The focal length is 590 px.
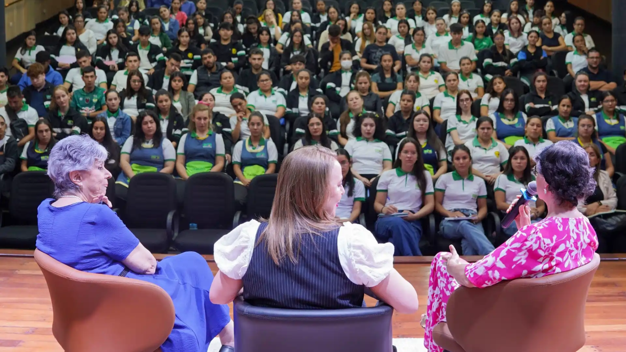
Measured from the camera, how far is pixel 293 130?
17.4ft

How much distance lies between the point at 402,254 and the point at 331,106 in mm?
2264

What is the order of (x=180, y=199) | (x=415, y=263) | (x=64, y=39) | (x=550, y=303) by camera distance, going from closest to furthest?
(x=550, y=303), (x=415, y=263), (x=180, y=199), (x=64, y=39)

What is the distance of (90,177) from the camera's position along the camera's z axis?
1857 mm

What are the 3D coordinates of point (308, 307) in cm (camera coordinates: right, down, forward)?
(-1, 32, 146)

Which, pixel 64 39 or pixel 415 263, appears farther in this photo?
pixel 64 39

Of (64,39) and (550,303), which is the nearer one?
(550,303)

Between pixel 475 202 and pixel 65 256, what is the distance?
3.24 m

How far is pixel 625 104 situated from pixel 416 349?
442cm

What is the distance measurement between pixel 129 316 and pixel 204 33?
252 inches

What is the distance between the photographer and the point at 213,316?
2025 mm

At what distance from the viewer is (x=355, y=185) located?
4.33 meters

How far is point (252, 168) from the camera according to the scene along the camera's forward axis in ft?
15.8

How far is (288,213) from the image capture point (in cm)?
151

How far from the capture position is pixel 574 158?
5.41 ft

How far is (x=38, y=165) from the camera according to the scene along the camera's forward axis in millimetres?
4871

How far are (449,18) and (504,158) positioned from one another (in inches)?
147

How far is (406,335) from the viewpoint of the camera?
8.57 feet

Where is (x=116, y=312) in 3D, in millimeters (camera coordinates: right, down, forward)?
(-559, 388, 1685)

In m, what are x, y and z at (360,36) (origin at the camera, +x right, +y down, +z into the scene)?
(0.56, -1.65, 7.01)

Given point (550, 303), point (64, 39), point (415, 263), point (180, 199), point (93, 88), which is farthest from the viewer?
point (64, 39)

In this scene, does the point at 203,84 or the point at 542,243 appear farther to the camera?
the point at 203,84

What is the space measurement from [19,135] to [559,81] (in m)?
5.29
